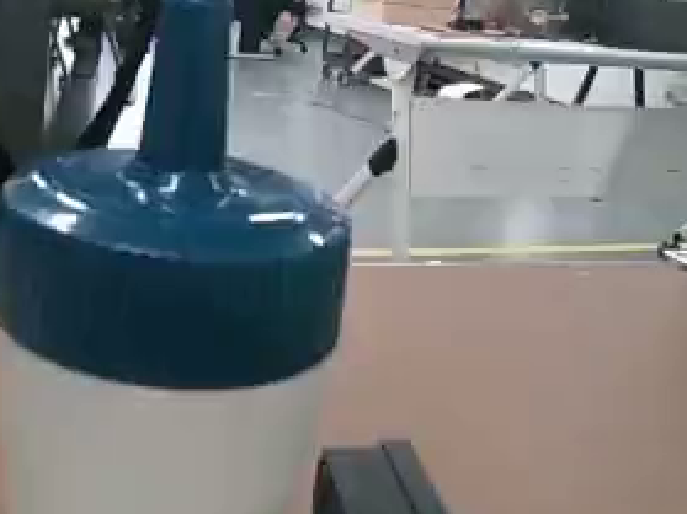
(1) How far from the camera would you say the spot at (x=506, y=180) is?
a. 380 centimeters
b. 898 centimeters
c. 584 centimeters
d. 247 centimeters
Solution: d.
(2) How far does the camera sit from the spot at (x=390, y=163)?
a. 147 centimeters
b. 235 centimeters
Solution: b.
(3) Please tell me the depth of the spot at (x=611, y=129) as seen from the camera.
a. 651 centimeters
b. 1040 centimeters
c. 255 centimeters
d. 408 centimeters
Solution: c.
(4) the spot at (x=513, y=8) further than 400 centimeters from cam
a. Yes
b. No
Solution: b.
(5) depth from camera for the spot at (x=40, y=247)
a. 35 centimeters
b. 20 centimeters
c. 12 centimeters
d. 7 centimeters
Solution: c.
(6) What distance separates the spot at (x=594, y=25) from the camera?
a. 430 centimeters
b. 253 centimeters
Solution: b.
